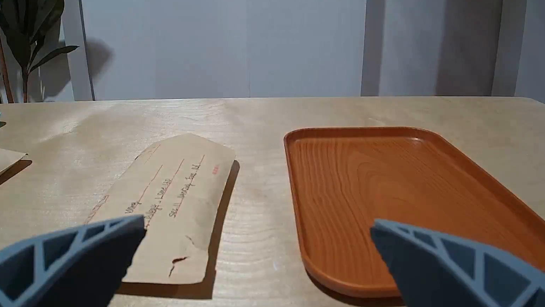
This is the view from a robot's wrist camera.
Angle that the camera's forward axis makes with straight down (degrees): 66
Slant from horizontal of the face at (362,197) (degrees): 0
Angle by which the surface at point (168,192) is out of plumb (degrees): 87
